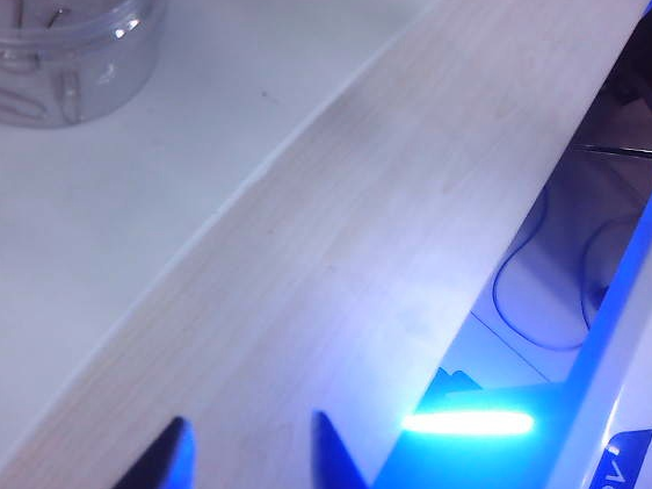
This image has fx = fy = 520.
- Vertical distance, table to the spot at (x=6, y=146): 0.0 in
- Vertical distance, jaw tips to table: 5.0 in
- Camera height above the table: 8.9 in
